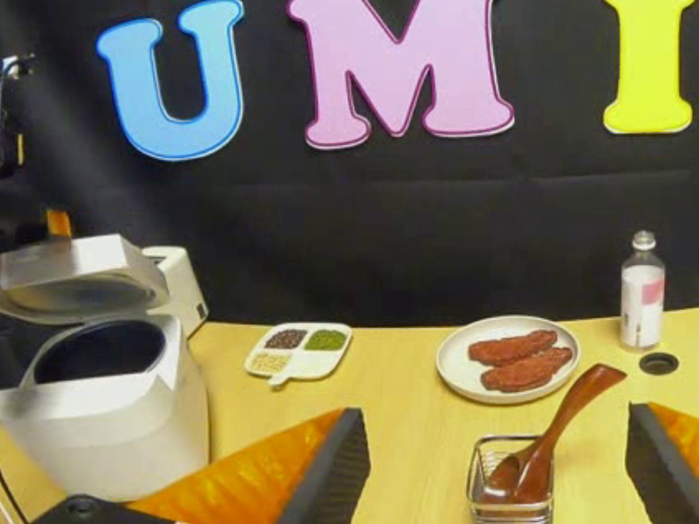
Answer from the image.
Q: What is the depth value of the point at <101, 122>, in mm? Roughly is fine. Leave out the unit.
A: 937
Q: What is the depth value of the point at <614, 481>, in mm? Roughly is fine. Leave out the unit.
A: 464
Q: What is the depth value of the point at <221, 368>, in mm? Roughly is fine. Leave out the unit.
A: 863
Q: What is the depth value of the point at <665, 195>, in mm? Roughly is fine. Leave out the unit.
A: 776
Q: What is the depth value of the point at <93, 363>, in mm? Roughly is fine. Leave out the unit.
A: 697
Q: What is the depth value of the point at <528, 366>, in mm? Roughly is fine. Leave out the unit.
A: 680
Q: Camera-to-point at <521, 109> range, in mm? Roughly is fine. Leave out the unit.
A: 786
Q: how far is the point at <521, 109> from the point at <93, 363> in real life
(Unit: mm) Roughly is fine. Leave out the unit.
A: 801
